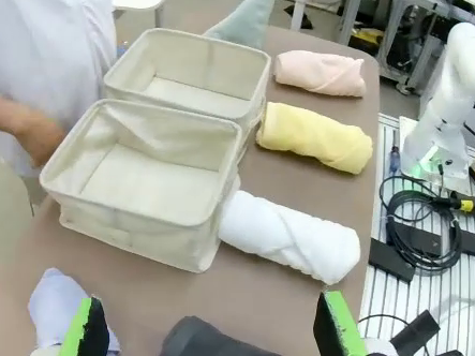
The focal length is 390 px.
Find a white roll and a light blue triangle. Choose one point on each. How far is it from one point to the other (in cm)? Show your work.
White roll: at (320, 248), depth ≈ 57.3 cm
Light blue triangle: at (242, 28), depth ≈ 89.4 cm
Offset in the image plane ≈ 50.4 cm
Depth offset = 89.4 - 57.3 = 32.1 cm
Straight-line distance = sqrt(offset in the image plane^2 + depth offset^2) = sqrt(50.4^2 + 32.1^2) = 59.8 cm
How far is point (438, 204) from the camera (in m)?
0.876
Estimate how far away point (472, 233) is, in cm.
83.7
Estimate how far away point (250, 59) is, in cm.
77.1
